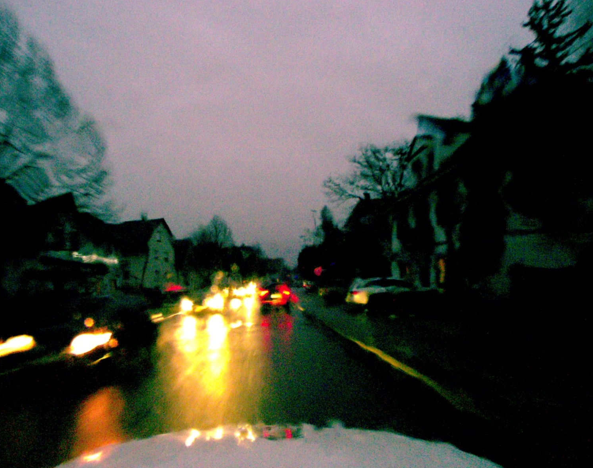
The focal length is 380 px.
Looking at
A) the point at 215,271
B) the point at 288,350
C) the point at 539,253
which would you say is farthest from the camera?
the point at 215,271

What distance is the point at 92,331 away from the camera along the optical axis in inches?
258

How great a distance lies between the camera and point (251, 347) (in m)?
8.80

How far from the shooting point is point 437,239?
20.8 meters

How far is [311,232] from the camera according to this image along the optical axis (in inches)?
1470

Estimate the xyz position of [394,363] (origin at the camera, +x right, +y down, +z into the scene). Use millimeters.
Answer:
(1744, 2300, 6795)

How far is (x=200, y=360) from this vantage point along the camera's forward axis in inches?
292

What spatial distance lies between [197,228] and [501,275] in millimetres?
37592

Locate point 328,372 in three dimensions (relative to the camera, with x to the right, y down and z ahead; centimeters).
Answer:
(54, 234, 639)

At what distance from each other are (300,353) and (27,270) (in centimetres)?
2354

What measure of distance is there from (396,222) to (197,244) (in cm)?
2831

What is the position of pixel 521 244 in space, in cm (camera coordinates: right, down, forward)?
(935, 49, 1692)

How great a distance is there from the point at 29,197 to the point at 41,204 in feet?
2.40

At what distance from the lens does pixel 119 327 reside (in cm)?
700

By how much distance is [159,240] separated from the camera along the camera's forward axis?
5156 cm

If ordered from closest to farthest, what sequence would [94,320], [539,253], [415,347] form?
[94,320] → [415,347] → [539,253]

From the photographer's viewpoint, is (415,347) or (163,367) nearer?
(163,367)

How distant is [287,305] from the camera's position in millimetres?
20830

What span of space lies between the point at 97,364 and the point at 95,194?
772cm

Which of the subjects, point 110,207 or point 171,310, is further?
point 171,310

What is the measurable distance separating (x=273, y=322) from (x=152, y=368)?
1408 cm

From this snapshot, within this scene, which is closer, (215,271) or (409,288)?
(409,288)

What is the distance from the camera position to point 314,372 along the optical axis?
6.39 metres
